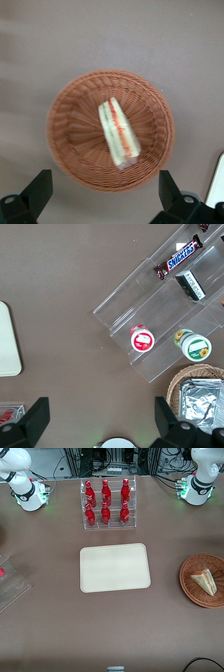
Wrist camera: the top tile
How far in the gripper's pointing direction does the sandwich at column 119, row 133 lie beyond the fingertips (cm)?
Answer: 20.4 cm
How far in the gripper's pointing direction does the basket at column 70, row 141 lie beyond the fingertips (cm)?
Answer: 29.5 cm
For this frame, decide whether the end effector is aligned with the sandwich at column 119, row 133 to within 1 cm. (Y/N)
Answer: N
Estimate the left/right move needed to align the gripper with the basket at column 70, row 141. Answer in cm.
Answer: 11.5 cm to the left
